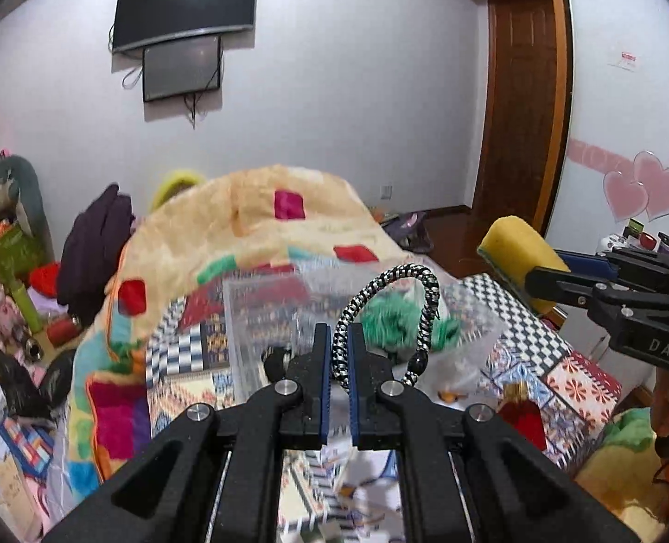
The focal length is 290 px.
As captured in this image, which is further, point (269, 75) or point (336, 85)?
point (336, 85)

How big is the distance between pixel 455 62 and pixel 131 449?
8.157 ft

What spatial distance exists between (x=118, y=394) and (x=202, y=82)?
4.321 feet

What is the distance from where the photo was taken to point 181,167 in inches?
49.77

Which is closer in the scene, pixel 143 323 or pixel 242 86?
pixel 143 323

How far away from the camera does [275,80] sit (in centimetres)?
122.2

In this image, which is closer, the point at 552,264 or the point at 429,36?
the point at 552,264

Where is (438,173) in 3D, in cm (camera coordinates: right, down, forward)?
(79.9, -74.7, 200.1)

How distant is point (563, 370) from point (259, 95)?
1.587m

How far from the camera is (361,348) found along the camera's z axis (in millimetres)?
106

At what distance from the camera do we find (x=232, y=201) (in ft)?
2.261

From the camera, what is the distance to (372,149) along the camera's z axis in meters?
1.677

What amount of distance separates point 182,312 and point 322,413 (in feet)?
1.393

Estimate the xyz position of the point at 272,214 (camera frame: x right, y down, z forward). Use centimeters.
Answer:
(-16.2, -14.7, 72.0)

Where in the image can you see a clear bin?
(266, 327)

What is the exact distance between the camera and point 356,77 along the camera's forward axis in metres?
1.375

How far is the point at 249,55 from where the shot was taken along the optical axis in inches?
42.98

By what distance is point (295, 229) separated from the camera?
26.86 inches
